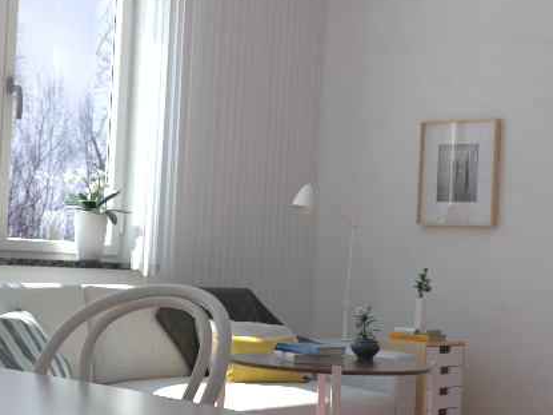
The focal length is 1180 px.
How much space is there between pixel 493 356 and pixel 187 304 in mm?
4098

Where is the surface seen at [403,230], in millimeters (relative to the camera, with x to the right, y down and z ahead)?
(652, 118, 6089)

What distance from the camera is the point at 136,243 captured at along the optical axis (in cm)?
534

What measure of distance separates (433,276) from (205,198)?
1.24m

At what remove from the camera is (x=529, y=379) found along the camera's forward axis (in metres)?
5.58

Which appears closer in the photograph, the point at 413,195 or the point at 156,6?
the point at 156,6

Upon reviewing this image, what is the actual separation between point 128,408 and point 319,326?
4.97 m

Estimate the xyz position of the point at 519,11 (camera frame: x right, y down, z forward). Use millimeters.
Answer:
(1174, -947, 5755)

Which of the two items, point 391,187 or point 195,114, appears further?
point 391,187

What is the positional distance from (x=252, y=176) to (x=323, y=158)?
0.66 metres

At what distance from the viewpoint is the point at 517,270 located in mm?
5656

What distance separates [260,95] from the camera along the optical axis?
5.97 metres

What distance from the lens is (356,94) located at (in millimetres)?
6336

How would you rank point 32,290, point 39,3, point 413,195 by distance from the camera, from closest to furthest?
point 32,290 → point 39,3 → point 413,195

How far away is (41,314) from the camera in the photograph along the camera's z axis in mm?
4510

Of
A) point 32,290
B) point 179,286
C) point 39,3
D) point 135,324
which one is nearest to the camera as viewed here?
point 179,286

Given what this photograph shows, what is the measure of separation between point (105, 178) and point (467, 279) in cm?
183

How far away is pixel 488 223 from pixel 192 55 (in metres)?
1.63

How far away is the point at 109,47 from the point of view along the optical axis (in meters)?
5.63

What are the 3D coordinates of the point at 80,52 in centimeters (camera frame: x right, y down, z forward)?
(-91, -71, 549)

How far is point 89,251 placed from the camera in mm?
5286

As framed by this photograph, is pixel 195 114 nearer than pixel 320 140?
Yes

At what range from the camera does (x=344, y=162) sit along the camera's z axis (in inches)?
250
